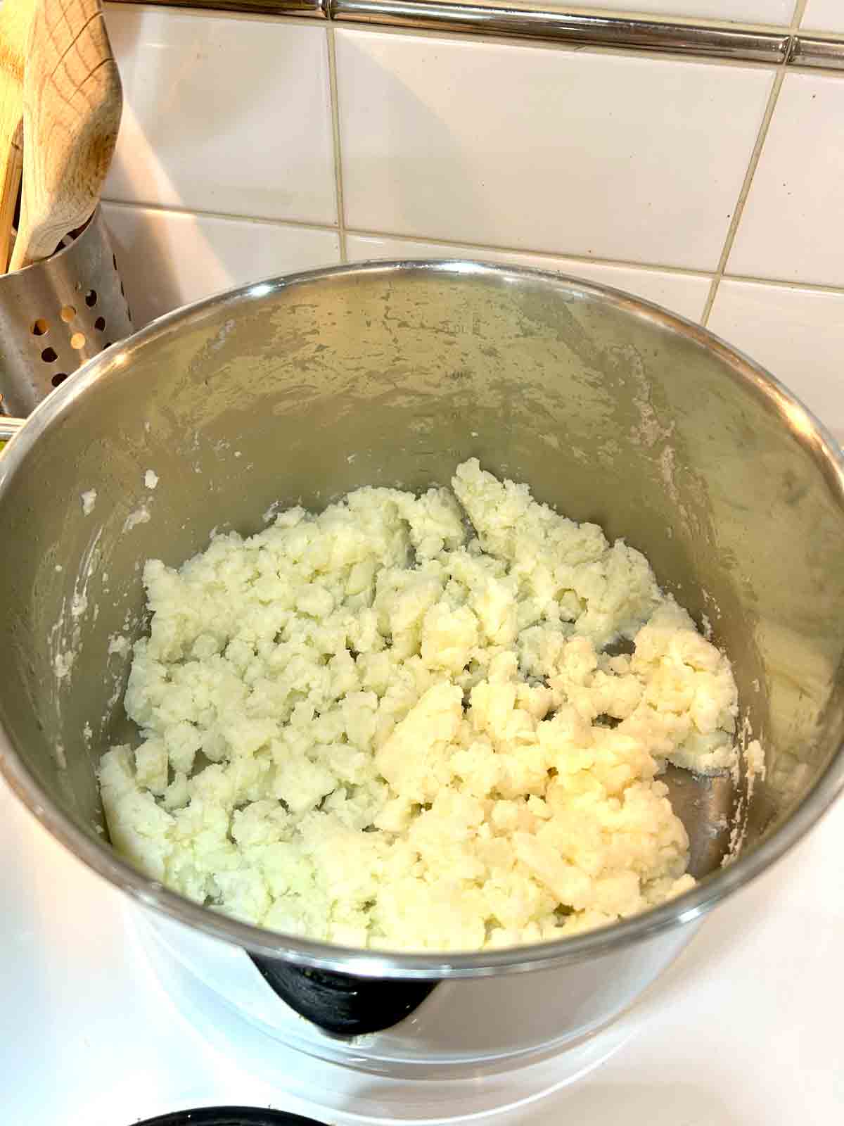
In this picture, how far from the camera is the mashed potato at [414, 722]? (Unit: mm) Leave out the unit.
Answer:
477
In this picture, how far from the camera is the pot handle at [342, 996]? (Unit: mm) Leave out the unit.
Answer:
361
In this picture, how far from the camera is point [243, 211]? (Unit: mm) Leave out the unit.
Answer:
527
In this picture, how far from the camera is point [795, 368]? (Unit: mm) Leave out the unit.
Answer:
527
